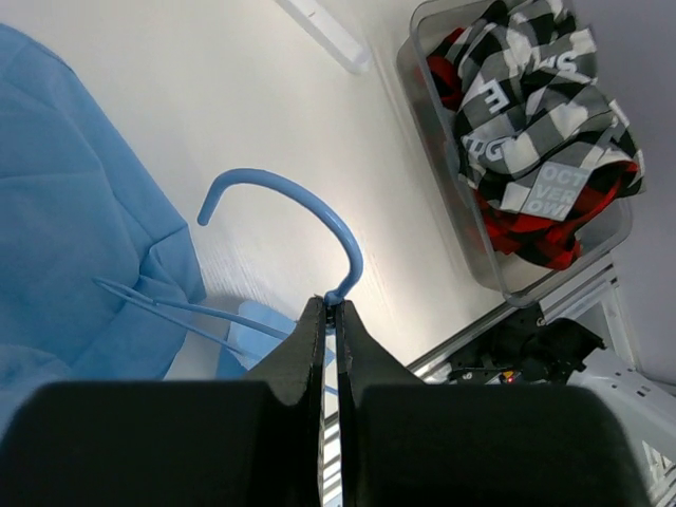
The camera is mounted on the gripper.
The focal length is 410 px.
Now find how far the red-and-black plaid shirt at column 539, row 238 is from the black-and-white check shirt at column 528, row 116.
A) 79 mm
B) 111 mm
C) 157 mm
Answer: C
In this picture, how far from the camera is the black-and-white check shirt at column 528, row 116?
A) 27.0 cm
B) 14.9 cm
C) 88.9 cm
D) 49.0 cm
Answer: D
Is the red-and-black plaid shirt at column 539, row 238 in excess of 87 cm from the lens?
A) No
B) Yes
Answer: A
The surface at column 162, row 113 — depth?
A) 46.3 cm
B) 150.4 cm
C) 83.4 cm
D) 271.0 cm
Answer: A
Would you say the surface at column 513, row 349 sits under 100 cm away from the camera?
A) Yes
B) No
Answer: A
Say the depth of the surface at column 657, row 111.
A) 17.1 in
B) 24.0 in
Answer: B
